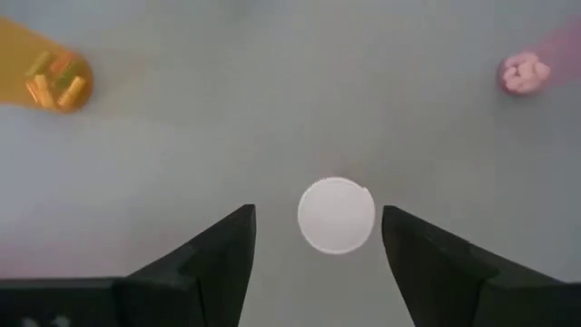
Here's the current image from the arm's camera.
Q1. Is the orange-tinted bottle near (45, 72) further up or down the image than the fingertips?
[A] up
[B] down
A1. A

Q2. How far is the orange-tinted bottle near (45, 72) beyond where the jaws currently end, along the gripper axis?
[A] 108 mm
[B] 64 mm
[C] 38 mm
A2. B

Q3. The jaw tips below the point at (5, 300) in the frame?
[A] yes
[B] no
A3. B

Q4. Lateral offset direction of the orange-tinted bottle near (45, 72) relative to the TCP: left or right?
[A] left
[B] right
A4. A

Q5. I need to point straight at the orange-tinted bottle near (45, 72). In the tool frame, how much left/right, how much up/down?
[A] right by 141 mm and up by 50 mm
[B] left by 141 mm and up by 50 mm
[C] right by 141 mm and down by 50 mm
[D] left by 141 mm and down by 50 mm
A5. B

